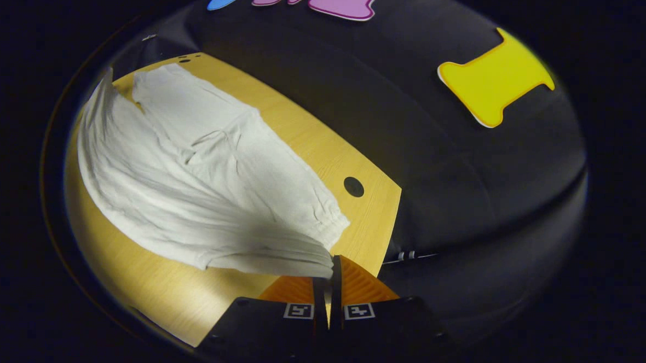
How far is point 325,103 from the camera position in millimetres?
400

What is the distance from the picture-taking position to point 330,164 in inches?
15.93

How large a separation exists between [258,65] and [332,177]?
435 millimetres

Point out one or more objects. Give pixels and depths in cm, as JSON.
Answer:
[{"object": "trousers", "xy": [194, 182], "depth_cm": 21.6}, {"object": "table", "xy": [374, 215], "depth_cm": 37.2}]

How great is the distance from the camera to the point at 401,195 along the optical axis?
48.8 cm

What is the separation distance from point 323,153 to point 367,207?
0.176m

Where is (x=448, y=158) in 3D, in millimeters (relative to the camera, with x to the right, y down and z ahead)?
(285, -60, 323)

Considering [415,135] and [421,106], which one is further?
[415,135]

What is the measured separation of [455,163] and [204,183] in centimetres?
50.1

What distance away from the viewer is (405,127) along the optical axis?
0.336m

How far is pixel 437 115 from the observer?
26.9 centimetres

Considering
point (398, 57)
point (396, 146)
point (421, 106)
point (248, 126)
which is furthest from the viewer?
point (396, 146)

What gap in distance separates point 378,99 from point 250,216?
34.9cm

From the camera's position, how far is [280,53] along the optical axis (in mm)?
320

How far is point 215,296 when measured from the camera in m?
0.152

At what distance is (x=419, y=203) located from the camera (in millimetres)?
446

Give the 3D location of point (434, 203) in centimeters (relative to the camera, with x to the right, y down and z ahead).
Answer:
(30.7, 7.0, 41.0)

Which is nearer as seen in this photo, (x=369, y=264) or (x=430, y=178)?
(x=369, y=264)
